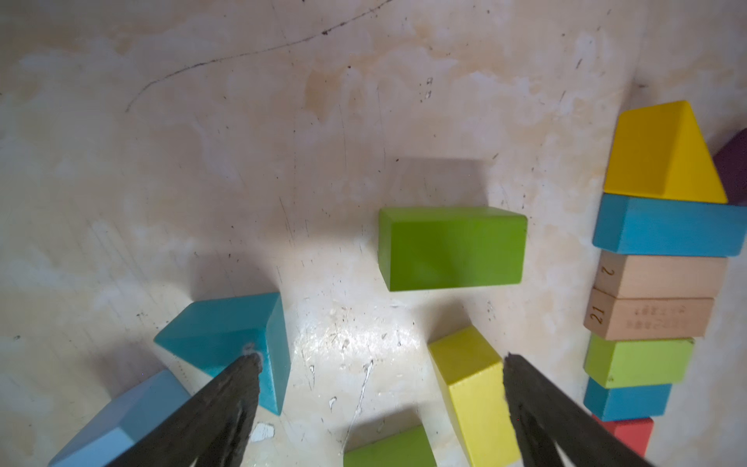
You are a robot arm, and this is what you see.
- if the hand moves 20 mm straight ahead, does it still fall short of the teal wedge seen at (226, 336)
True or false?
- false
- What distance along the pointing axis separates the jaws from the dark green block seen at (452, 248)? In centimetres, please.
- 3.0 cm
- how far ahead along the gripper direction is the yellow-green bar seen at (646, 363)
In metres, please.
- 0.044 m
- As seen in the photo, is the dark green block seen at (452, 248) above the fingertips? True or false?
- true
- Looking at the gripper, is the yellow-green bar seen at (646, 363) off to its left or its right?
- right
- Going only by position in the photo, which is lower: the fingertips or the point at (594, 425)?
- the point at (594, 425)
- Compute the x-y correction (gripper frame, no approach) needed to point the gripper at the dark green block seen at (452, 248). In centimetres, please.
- right by 3.2 cm / up by 3.0 cm
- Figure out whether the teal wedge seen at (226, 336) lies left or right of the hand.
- left
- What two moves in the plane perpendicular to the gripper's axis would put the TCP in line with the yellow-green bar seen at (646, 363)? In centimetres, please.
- right by 16.7 cm / down by 5.6 cm
